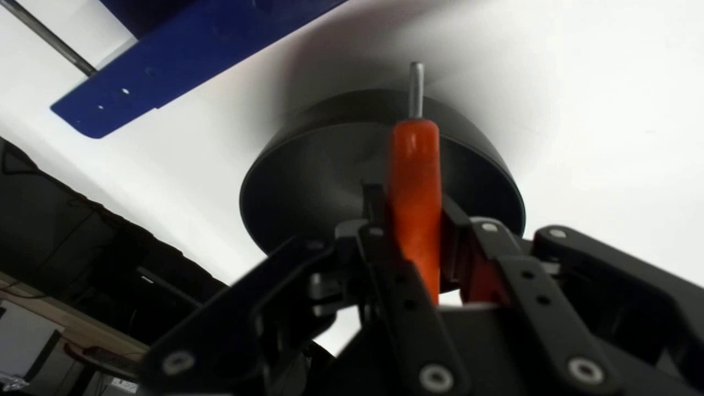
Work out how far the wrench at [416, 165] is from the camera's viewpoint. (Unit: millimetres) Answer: It's about 147 millimetres away.
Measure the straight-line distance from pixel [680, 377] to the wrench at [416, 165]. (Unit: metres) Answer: 0.092 metres or so.
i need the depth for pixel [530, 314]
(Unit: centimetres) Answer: Roughly 8.3 centimetres from the viewpoint.
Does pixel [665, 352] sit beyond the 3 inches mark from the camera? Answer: Yes
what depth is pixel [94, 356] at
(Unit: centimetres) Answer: Pixel [94, 356] sits about 109.5 centimetres away.
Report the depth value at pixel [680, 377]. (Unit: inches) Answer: I'd say 3.4 inches.
